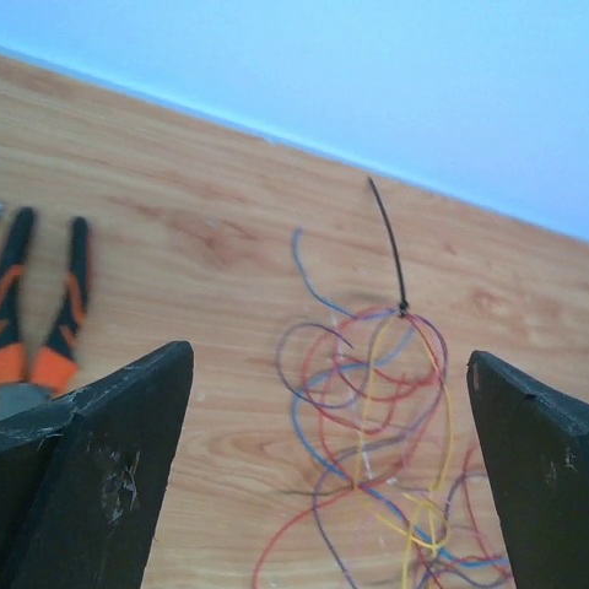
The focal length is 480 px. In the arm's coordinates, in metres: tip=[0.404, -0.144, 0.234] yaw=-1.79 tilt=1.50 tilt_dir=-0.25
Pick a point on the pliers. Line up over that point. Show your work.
Pliers: pixel (1, 365)
Going straight down, the gripper lands at: (191, 501)
Error right in the image ≈ -0.130 m
Error up in the image ≈ 0.057 m
Image right, in the arm's axes = (cos(yaw), sin(yaw)) = (cos(-1.79), sin(-1.79)) = (-0.217, -0.976)
Image up, in the arm's axes = (-sin(yaw), cos(yaw)) = (0.976, -0.217)
Move = error right × image right + error up × image up = -0.130 × (-0.217, -0.976) + 0.057 × (0.976, -0.217) = (0.084, 0.115) m
New position = tip + move = (0.404, -0.144) + (0.084, 0.115) = (0.488, -0.029) m
Length of the move = √(0.084² + 0.115²) = 0.142 m
Lined up to begin with (within 0.02 m)? 0.142 ≥ 0.02, so no
